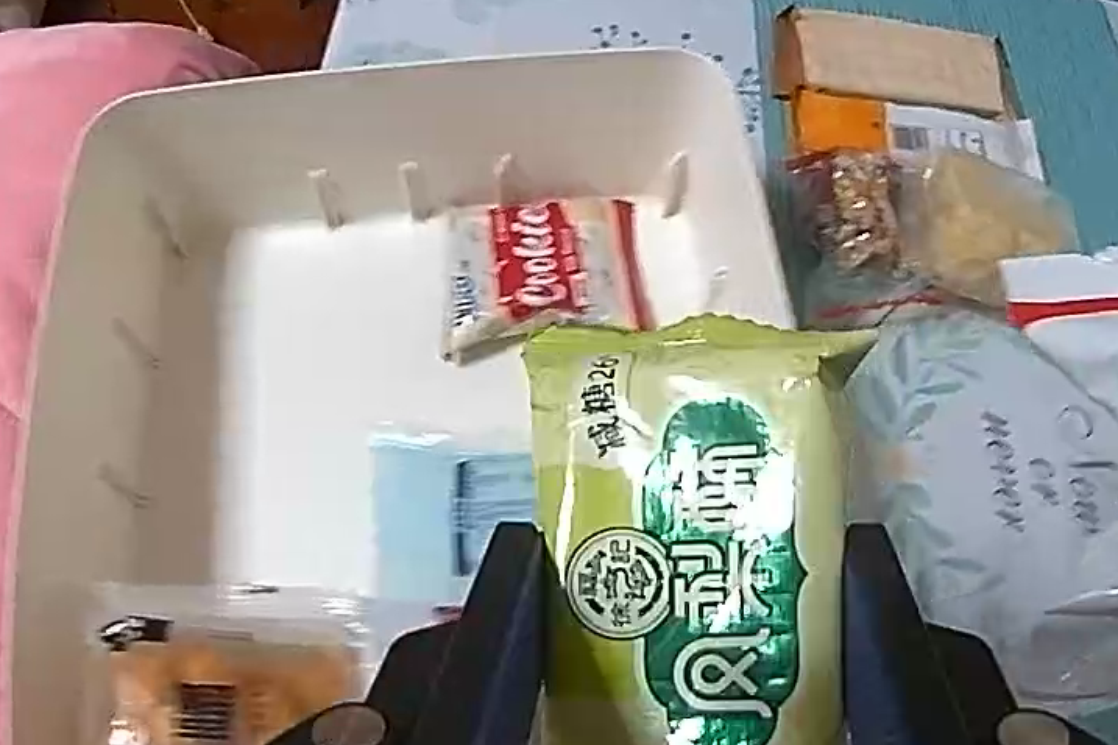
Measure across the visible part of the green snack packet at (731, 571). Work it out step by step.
Actual size ≈ 3.4 cm
Edges: (559, 579), (841, 566)
Apparent size = sqrt((841 - 559)^2 + (579 - 566)^2) = 282 px
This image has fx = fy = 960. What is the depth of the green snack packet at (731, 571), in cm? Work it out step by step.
Depth = focal length * actual size / apparent size = 960 * 3.4 / 282 = 11.6 cm
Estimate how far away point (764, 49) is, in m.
0.472
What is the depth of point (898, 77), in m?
0.457
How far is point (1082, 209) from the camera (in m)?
0.448
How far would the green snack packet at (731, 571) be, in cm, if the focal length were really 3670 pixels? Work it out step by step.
Depth = focal length * actual size / apparent size = 3670 * 3.4 / 282 = 44.2 cm
